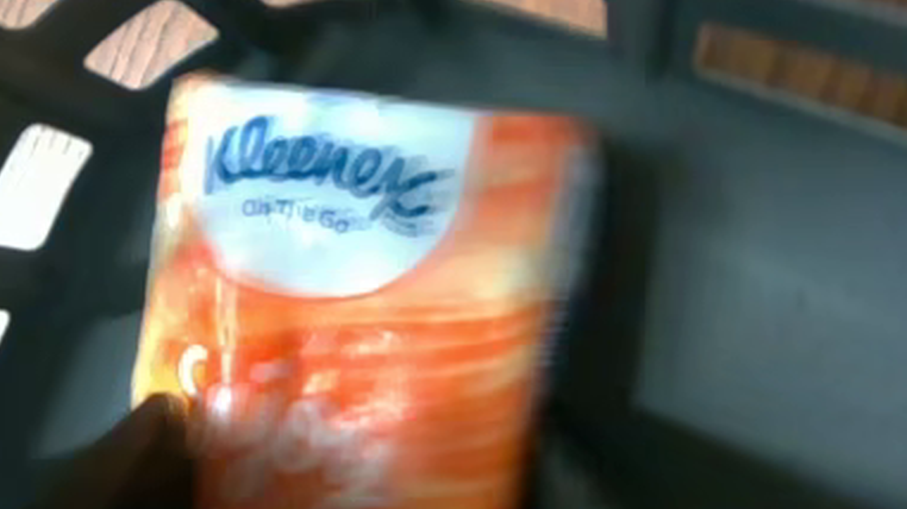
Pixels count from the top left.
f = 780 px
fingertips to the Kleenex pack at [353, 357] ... 2 cm
